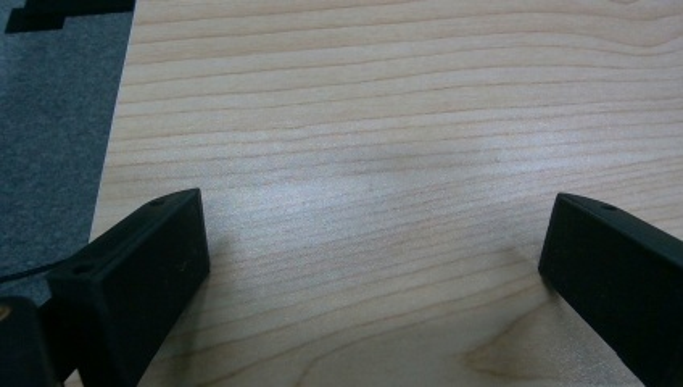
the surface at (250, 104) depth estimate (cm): 12.2
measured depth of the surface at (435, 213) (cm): 10.5
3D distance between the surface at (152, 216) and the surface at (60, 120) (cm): 124.4
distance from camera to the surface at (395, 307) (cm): 9.5
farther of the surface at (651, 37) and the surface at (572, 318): surface at (651, 37)
